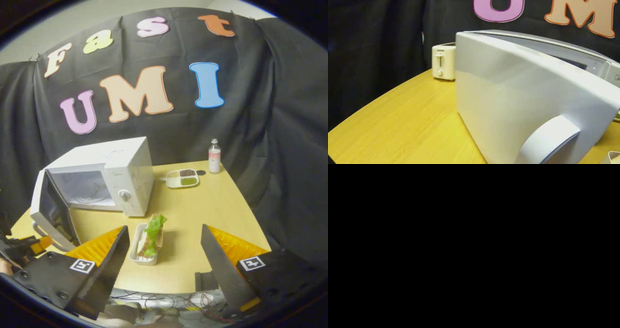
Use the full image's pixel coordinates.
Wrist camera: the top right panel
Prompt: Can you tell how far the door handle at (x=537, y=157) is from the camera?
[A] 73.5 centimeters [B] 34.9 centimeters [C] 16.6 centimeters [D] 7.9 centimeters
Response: D

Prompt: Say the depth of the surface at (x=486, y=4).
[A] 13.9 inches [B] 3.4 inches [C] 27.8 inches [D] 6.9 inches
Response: C

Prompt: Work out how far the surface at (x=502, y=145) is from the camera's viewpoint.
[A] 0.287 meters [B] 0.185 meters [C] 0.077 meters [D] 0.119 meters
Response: B

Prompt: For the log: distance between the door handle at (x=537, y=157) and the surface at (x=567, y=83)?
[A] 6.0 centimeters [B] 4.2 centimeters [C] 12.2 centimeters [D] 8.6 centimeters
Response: A

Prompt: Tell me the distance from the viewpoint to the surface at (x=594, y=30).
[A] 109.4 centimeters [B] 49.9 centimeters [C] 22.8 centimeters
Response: B

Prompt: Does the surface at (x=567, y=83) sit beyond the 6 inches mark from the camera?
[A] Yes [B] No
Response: B

